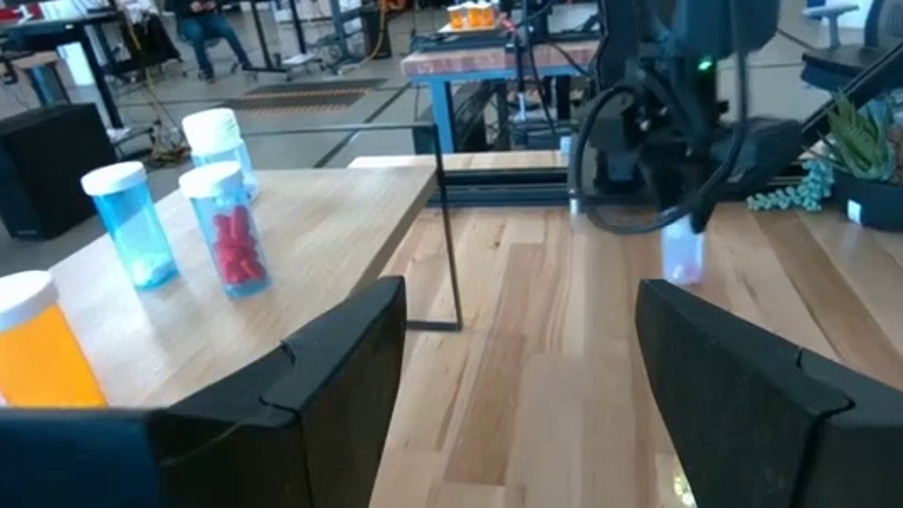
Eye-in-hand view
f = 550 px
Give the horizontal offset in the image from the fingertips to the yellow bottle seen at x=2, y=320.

Roughly 15.4 cm left for the yellow bottle seen at x=2, y=320.

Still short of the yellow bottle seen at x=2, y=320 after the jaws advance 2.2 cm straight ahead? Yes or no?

Yes

